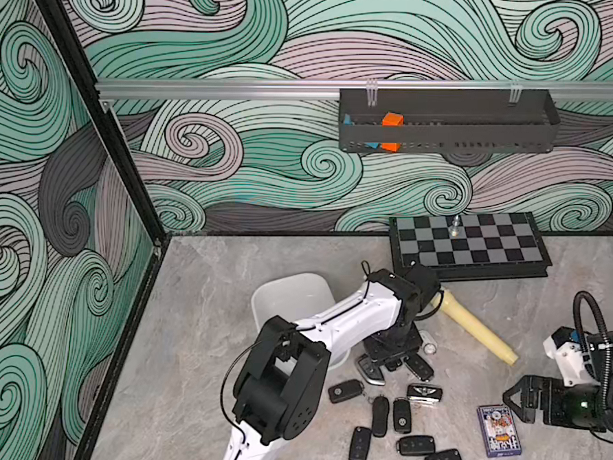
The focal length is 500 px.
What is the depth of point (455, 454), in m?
0.873
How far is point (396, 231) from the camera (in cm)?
119.5
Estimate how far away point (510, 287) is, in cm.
113.4
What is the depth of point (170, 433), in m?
0.912
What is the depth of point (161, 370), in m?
0.994
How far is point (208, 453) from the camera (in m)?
0.890
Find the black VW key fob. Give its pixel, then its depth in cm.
(352, 388), 95.9 cm
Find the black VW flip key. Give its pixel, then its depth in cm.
(403, 413), 92.5 cm
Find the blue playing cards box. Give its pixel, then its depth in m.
(497, 421), 0.903 m
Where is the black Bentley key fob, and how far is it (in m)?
(417, 392), 0.952 m
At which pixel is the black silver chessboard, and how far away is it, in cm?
(439, 247), 116.4 cm
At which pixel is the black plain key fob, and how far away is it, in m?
(381, 404), 0.936 m
